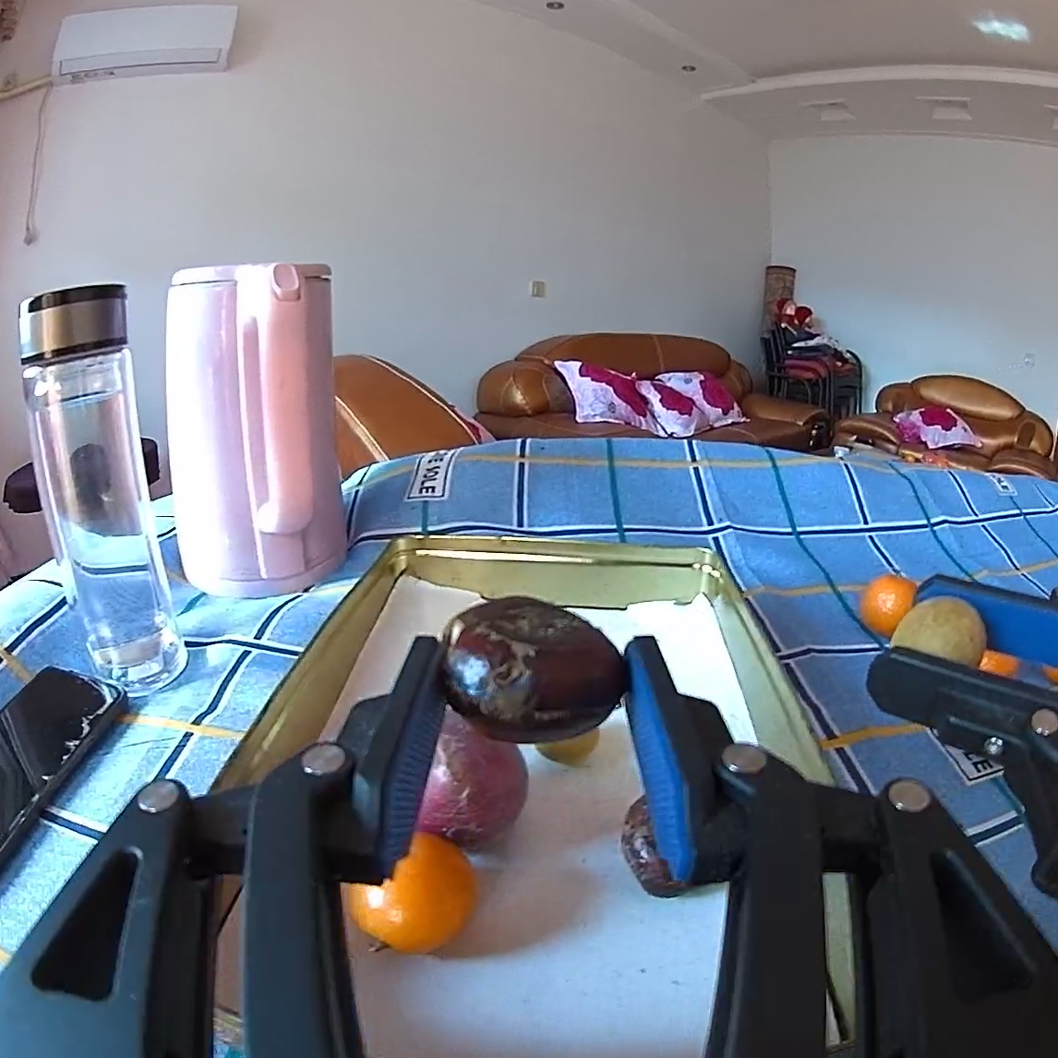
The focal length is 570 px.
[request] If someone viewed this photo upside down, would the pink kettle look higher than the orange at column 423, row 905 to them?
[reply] no
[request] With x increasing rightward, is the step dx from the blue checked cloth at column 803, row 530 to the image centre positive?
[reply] no
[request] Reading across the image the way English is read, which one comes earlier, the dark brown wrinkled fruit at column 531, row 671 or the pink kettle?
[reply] the pink kettle
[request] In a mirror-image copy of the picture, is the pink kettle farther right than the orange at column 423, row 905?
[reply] yes
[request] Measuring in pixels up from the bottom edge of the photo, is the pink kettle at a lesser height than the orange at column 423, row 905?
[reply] no
